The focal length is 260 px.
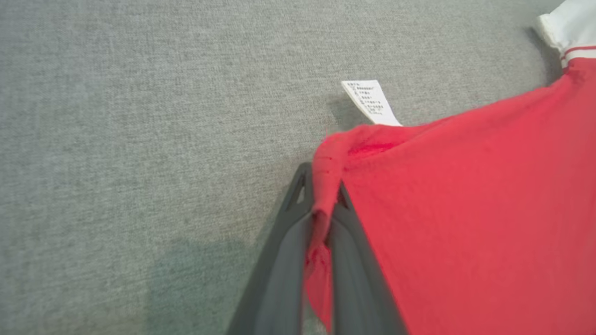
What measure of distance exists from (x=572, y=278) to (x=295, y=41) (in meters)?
0.216

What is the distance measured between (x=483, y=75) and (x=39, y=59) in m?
0.255

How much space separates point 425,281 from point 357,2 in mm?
172

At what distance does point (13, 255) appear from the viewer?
0.091 meters

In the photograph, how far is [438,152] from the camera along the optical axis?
0.149 metres

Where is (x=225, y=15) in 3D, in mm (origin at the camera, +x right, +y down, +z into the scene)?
(-40, -83, 141)

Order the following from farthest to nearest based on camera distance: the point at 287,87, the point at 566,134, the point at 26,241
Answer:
the point at 566,134
the point at 287,87
the point at 26,241

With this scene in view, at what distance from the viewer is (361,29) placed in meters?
0.162

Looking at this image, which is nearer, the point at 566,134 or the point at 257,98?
the point at 257,98

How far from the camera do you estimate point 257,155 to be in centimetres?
12.3

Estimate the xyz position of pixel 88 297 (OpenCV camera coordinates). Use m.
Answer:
(-0.074, 0.046, 0.094)

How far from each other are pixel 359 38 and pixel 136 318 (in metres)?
0.177

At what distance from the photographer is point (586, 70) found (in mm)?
201

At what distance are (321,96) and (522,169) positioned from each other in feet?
0.461

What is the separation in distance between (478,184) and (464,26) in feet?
0.419

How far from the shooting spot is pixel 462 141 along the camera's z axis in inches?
6.16

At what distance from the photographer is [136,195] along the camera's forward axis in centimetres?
10.6

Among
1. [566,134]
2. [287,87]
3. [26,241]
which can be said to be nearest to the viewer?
[26,241]

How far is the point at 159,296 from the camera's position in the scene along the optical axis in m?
0.100

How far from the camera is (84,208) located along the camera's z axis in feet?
0.330

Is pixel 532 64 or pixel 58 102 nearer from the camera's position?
pixel 58 102

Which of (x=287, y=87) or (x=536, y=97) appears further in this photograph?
(x=536, y=97)

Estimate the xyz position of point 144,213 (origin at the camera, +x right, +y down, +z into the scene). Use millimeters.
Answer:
(-60, 18, 105)
